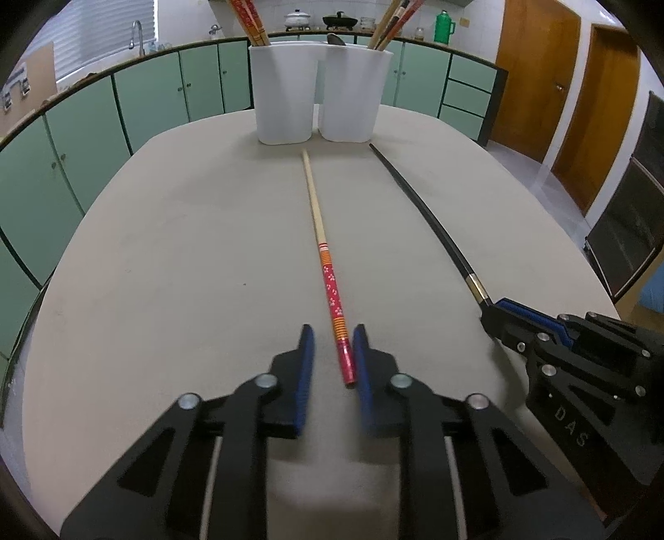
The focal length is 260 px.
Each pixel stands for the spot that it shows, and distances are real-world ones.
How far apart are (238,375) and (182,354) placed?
0.033 metres

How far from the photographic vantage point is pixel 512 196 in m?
0.227

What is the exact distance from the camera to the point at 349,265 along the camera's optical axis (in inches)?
5.91

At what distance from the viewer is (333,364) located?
4.43 inches

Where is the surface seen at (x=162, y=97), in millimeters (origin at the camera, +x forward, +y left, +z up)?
(946, 976, 1001)

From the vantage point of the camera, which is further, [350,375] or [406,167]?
[406,167]

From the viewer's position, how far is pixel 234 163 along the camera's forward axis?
8.92 inches

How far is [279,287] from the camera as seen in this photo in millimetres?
138

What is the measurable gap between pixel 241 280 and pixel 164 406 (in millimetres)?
83

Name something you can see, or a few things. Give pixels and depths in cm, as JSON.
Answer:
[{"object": "wooden chopstick", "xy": [321, 249], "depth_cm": 15.3}]

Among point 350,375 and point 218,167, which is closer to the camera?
point 350,375

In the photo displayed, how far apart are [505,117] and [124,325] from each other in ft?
9.338

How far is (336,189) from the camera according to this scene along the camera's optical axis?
20.0 centimetres

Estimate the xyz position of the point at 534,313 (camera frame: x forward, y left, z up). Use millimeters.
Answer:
(106, -109, -22)

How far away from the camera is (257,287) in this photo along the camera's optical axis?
0.451 feet

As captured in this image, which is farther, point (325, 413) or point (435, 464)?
point (325, 413)

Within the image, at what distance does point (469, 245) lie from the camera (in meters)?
0.169

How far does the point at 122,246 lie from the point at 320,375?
18.2 centimetres
